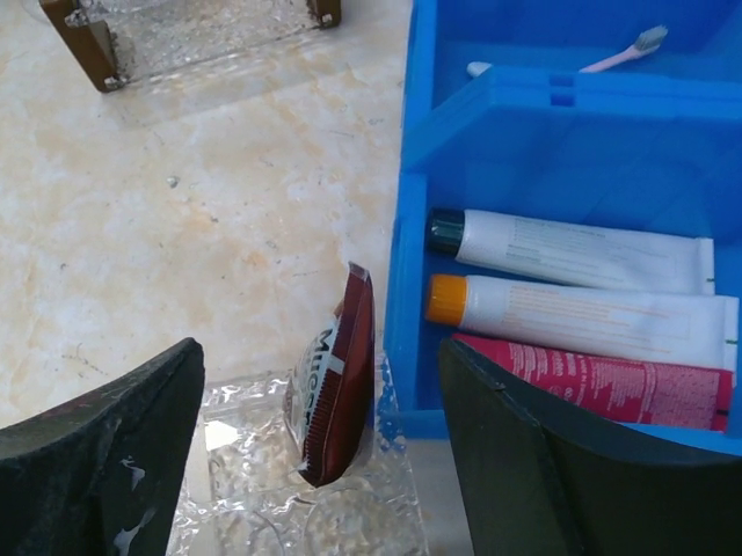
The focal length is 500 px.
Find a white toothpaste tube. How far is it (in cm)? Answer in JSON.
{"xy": [552, 251], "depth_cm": 28.0}
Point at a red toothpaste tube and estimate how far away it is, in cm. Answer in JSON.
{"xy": [645, 393], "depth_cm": 25.4}
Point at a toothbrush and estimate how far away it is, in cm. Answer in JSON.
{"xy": [645, 46], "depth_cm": 33.8}
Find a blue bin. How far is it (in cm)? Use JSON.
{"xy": [673, 145], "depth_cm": 22.8}
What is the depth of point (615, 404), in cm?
25.2
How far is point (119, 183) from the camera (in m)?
0.341
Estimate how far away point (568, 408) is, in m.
0.093
